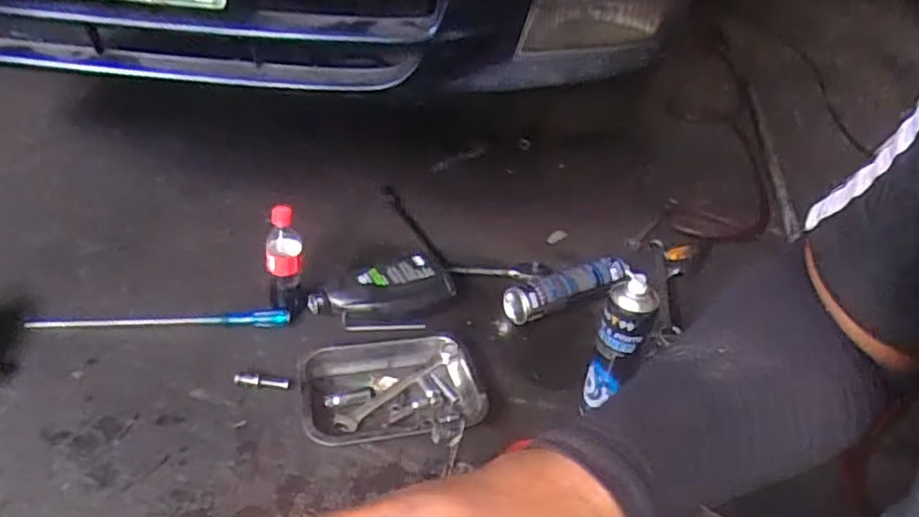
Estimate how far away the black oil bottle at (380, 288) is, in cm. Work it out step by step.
Edge pixels: (309, 311), (449, 274)
Real size ~ 24.5 cm
Size in pixels = sqrt((449 - 309)**2 + (311 - 274)**2) = 145 px
Focal length ~ 650 px
Depth = focal length * real size / size in pixels = 650 * 24.5 / 145 = 109.8 cm
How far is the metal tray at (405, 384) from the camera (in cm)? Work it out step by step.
Edge pixels: (302, 414), (488, 395)
Real size ~ 27.1 cm
Size in pixels = sqrt((488 - 302)**2 + (414 - 395)**2) = 187 px
Depth = focal length * real size / size in pixels = 650 * 27.1 / 187 = 94.2 cm
